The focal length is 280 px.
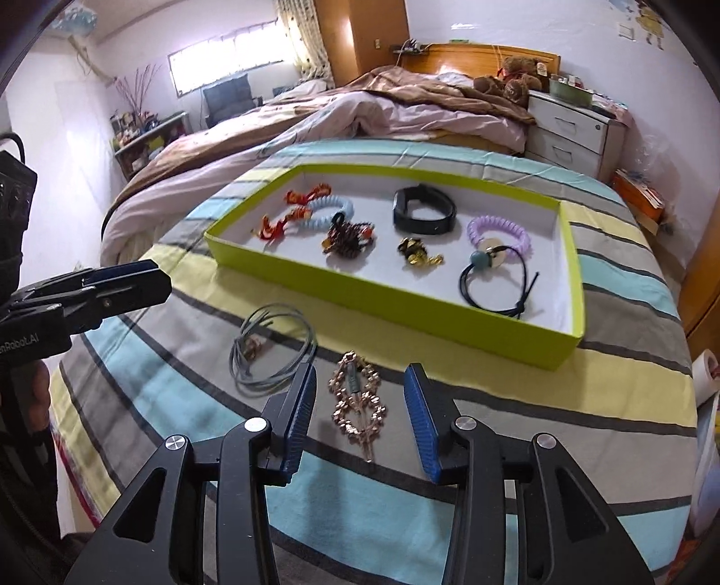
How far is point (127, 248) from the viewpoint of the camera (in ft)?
1.859

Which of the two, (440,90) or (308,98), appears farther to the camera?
(308,98)

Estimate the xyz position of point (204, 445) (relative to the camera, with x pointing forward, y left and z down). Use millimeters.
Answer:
(69, 48, 45)

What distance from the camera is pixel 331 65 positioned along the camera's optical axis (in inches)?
77.48

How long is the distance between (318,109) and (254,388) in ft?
4.552

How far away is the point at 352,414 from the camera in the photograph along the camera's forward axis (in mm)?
130

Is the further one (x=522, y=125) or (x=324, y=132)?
(x=522, y=125)

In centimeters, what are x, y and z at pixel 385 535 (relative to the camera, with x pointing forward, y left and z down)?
(8.7, -1.2, 10.0)

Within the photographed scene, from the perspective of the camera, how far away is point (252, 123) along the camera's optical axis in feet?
3.678

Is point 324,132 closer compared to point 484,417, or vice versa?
point 484,417

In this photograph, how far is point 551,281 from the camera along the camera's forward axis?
0.166m

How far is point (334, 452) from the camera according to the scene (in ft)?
0.386

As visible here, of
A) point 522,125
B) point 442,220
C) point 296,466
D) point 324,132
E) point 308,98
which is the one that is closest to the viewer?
point 296,466

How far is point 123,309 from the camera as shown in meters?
0.104

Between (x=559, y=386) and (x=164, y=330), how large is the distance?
0.279 m

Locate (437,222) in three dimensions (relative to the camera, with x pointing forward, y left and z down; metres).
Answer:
(0.202, -0.061, -0.062)

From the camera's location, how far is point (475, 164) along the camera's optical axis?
30.8 centimetres

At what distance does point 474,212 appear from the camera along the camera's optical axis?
0.746 ft

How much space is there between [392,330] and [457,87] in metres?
1.442

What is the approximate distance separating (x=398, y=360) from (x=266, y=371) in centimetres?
7.7

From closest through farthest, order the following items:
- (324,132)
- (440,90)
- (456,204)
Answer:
(456,204), (324,132), (440,90)

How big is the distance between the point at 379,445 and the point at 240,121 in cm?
179.8

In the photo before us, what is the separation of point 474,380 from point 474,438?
0.070m
